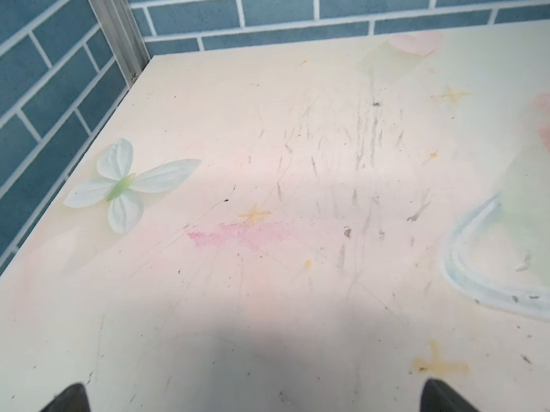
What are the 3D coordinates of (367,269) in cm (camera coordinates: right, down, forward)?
(5.4, 3.6, 20.7)

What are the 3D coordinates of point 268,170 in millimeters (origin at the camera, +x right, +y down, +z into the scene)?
(-7, -26, 273)

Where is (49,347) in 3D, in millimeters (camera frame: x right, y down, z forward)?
(-140, 81, 200)

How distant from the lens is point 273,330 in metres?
0.190

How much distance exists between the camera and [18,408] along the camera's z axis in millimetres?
178

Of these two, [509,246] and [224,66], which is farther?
[224,66]

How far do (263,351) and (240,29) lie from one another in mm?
381

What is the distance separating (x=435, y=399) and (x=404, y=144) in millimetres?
216

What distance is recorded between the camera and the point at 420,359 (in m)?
0.173

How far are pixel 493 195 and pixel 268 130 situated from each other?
0.578ft

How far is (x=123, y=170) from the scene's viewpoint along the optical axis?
0.973 feet

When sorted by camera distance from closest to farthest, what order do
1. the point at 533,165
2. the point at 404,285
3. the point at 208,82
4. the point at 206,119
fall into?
the point at 404,285 < the point at 533,165 < the point at 206,119 < the point at 208,82

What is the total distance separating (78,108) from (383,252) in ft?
1.203

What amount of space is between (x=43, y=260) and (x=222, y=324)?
0.504ft

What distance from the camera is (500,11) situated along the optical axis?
14.97 inches

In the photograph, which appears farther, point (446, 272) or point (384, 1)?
point (384, 1)

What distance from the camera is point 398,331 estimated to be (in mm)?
182

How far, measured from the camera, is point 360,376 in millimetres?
171

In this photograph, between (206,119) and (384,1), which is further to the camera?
(384,1)

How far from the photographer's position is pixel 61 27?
1.154ft

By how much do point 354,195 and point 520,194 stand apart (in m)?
0.104

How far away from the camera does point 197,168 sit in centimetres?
28.6

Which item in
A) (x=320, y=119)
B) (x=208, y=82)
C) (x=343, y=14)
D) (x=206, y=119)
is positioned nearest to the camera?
(x=320, y=119)
